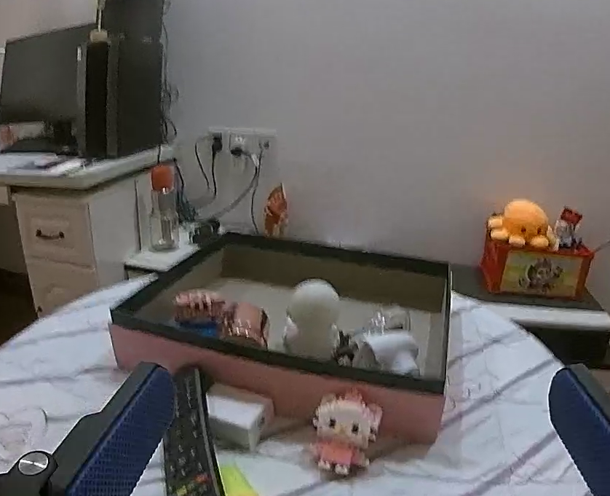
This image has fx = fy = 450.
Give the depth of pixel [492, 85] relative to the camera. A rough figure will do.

Looks like 1.24 meters.

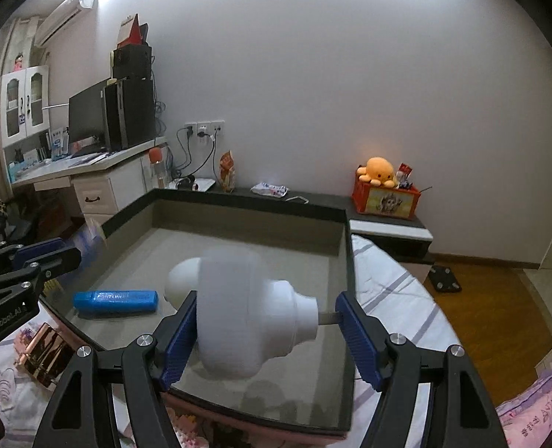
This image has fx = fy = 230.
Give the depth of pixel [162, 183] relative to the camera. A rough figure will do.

Looks like 1.04 meters.

